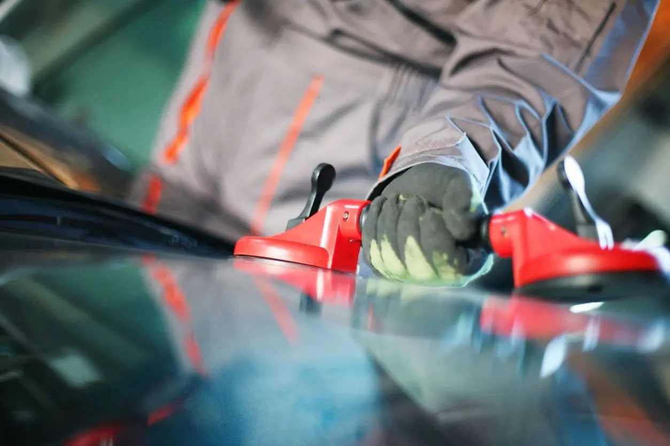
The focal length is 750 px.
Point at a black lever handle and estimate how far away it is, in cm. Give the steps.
Pixel: (583, 204)
Endpoints: (562, 160), (603, 247)
Apparent size = sqrt((603 - 562)^2 + (247 - 160)^2) = 96 px
True size ≈ 8.3 cm
Distance = focal length * true size / apparent size = 750 * 8.3 / 96 = 64.8 cm
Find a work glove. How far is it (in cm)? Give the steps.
Pixel: (427, 227)
Endpoints: (381, 276), (474, 179)
Apparent size = sqrt((474 - 381)^2 + (276 - 179)^2) = 134 px
True size ≈ 11.1 cm
Distance = focal length * true size / apparent size = 750 * 11.1 / 134 = 62.1 cm
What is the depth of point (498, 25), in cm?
86.2
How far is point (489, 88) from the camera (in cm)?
82.2
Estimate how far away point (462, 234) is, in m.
0.598
